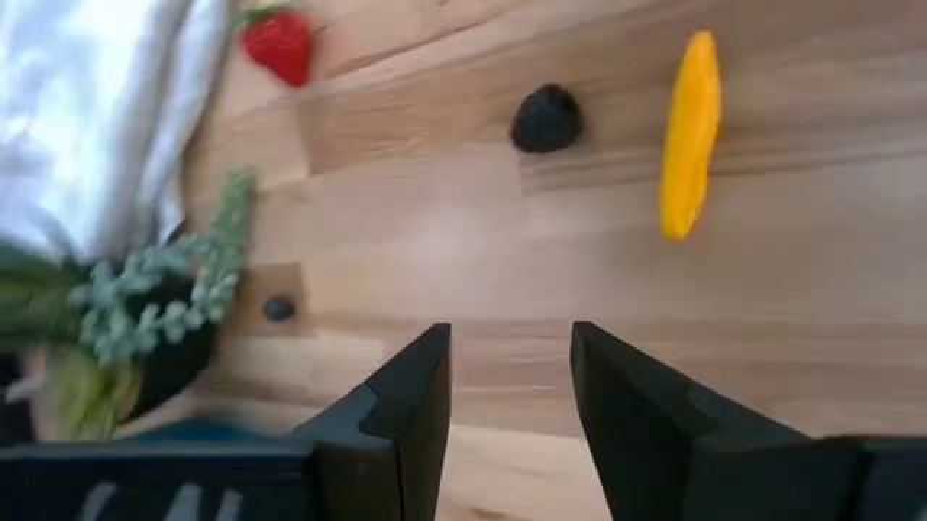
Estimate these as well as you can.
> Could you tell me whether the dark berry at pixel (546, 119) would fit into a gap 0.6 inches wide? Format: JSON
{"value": false}
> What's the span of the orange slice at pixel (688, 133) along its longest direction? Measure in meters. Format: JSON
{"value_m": 0.07}
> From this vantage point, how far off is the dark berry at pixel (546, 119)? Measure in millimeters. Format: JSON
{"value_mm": 167}
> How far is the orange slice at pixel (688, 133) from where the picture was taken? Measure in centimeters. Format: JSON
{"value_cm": 15}
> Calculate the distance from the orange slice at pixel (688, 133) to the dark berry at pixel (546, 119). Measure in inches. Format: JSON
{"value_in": 2}
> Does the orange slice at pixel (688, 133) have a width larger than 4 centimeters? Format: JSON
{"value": false}
